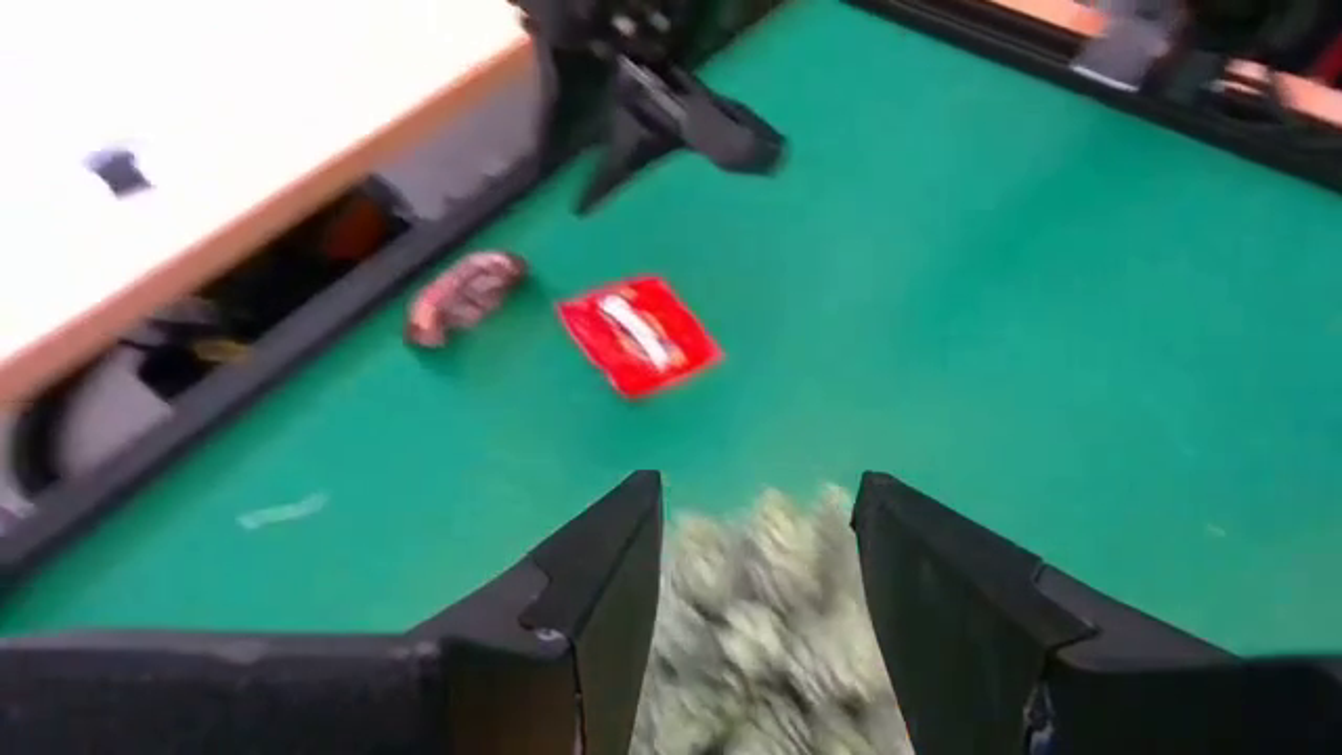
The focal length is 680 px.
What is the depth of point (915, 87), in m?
0.60
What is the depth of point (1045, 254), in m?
0.49
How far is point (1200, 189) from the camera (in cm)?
54.4
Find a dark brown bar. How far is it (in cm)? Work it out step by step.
Pixel: (462, 298)
Opposite edges: (406, 339), (516, 256)
Apparent size = sqrt((516 - 406)**2 + (339 - 256)**2) = 138 px
Real size ~ 8.5 cm
Distance = focal length * real size / apparent size = 680 * 8.5 / 138 = 41.9 cm
